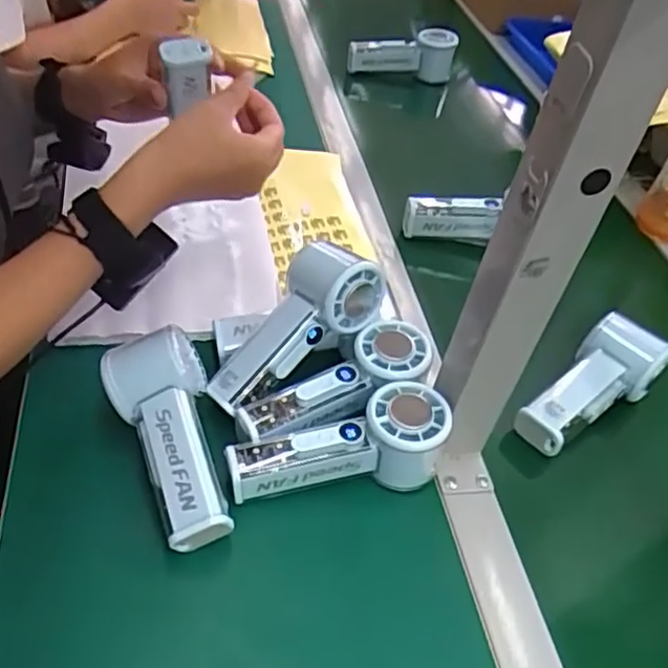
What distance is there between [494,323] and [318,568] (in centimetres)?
19.6

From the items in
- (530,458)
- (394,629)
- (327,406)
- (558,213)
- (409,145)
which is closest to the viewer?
(558,213)

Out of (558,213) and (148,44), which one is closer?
(558,213)

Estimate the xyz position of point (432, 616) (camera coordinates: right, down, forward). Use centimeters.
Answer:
(6.2, 17.8, 43.9)

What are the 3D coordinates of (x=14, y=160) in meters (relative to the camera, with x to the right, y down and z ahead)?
(-0.323, -0.175, 0.673)

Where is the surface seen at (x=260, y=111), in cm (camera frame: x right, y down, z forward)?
(-5.5, -16.7, 51.1)

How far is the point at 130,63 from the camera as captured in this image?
0.59 meters

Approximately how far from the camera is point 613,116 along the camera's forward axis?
0.33 metres

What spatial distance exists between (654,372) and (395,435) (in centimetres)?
25.5

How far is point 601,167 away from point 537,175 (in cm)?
3.3

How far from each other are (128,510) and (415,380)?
0.22 meters

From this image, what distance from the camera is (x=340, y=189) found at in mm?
727

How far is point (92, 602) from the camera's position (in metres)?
0.41

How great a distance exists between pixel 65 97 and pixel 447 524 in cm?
50.8

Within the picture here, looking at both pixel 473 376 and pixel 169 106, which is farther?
pixel 169 106

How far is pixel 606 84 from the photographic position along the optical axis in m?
0.31

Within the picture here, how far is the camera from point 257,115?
0.51 m

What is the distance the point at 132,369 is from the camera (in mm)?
472

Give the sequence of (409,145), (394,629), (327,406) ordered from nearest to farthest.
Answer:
(394,629), (327,406), (409,145)

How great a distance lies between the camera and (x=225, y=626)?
42.0 cm

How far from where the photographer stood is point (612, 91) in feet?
1.03

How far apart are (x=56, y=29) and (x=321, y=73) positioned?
401 millimetres
